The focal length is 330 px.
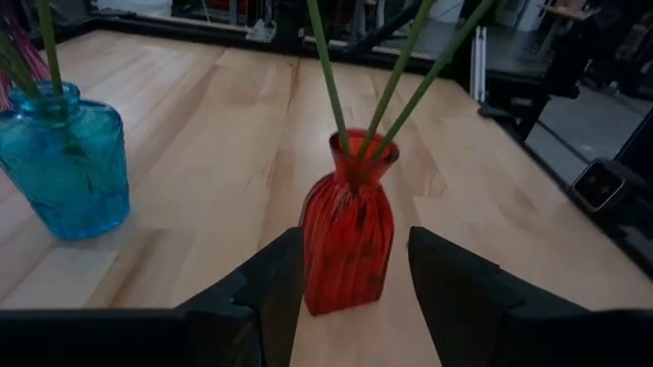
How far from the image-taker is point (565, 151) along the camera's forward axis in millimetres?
2504

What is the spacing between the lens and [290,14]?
62.9 centimetres

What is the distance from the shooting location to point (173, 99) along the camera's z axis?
0.429 m

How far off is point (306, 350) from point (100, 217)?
17.1cm

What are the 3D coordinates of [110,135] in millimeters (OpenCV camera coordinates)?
(-144, -34, 217)

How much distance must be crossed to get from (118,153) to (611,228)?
435mm

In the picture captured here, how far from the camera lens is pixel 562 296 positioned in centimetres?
24.7

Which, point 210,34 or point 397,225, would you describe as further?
point 210,34

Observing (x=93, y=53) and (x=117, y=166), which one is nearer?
(x=117, y=166)

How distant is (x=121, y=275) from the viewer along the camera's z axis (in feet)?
0.693

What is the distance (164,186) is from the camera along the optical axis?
288 millimetres

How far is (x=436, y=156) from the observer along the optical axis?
15.69 inches

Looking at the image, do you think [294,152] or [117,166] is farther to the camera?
[294,152]

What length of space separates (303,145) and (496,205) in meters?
0.214

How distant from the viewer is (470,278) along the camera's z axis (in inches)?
2.75

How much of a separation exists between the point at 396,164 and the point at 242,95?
0.245 metres

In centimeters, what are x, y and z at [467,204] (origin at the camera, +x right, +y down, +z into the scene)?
(13.8, 1.7, 32.7)
